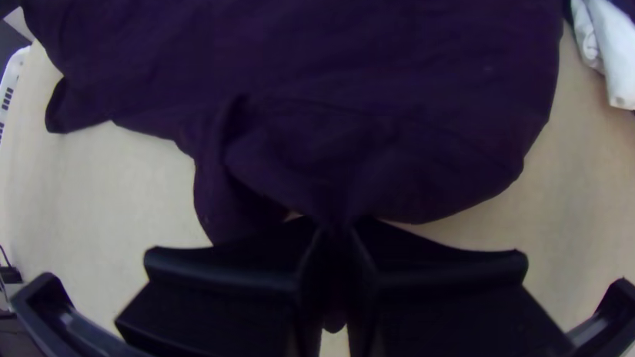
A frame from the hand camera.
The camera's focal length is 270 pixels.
The camera sees the point at <118, 232> at a depth of 16.9 centimetres.
The direct distance between the t-shirt near <352, 61> and the point at <223, 22> works out to 10.5 centimetres.
The distance from the camera to the t-shirt near <352, 61> comes out to 15.8 centimetres.
